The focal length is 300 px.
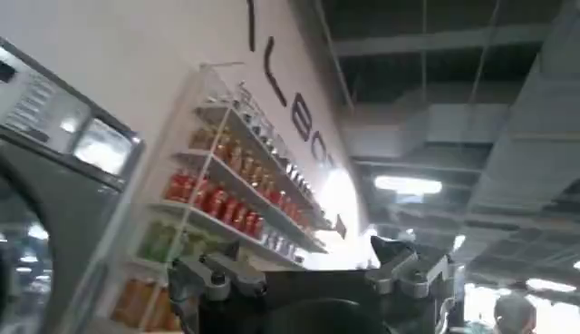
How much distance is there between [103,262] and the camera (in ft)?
4.504

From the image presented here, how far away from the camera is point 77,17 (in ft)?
3.816

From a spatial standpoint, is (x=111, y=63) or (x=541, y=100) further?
(x=541, y=100)

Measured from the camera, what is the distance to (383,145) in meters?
5.211

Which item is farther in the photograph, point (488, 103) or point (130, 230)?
point (488, 103)

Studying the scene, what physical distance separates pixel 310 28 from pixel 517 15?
203.8 centimetres

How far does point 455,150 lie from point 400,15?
307.0 centimetres

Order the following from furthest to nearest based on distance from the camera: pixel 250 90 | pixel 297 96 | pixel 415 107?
pixel 415 107 > pixel 297 96 > pixel 250 90

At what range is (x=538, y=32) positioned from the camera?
2.712 meters

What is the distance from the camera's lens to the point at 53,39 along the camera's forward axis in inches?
42.89

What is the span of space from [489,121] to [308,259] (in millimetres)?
3203

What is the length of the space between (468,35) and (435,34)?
1.029 feet

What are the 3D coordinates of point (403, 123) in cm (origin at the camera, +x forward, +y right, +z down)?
(449.0, 165.2, -73.4)

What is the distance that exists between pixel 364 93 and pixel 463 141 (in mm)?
1802

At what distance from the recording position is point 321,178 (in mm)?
4487

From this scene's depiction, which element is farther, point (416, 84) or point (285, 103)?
point (416, 84)

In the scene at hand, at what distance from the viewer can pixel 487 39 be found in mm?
2957

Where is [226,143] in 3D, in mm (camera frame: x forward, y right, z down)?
(1783, -401, -172)

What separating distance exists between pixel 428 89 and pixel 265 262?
3384 millimetres

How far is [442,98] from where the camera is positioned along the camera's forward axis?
420.6 cm

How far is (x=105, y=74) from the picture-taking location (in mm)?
1282

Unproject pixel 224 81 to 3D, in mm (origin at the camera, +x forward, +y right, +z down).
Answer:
(2019, -467, -616)

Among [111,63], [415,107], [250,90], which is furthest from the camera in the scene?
[415,107]
